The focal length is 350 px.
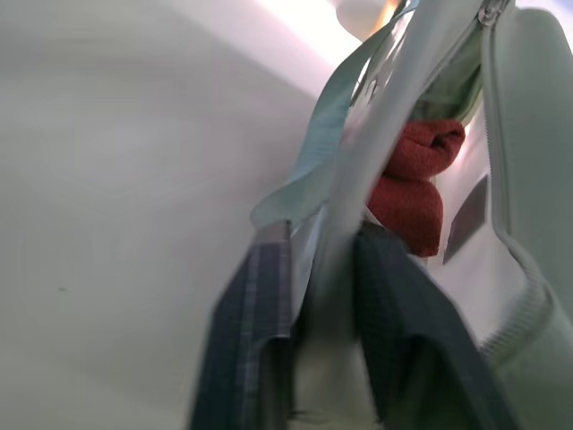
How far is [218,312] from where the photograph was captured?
6.4 centimetres

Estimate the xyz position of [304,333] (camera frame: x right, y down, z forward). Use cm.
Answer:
(0.5, 2.5, 7.5)

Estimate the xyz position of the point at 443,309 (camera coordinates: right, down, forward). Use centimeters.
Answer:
(2.9, 1.7, 6.2)

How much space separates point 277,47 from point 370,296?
37.2 cm

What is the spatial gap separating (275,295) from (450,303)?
0.104ft

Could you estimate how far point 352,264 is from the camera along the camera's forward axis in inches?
3.05

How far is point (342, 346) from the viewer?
0.076 metres

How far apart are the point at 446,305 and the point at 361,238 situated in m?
0.021

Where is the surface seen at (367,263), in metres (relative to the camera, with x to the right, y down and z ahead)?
(0.017, 0.010, 0.071)

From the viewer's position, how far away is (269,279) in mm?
66

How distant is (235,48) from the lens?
1.182ft

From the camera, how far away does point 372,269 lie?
6.9 centimetres

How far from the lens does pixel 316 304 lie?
0.075m

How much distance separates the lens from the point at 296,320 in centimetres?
7.2

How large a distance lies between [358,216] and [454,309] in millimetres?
27

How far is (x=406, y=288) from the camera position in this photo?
0.064 metres

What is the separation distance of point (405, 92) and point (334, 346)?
58 mm

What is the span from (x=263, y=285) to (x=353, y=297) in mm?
23
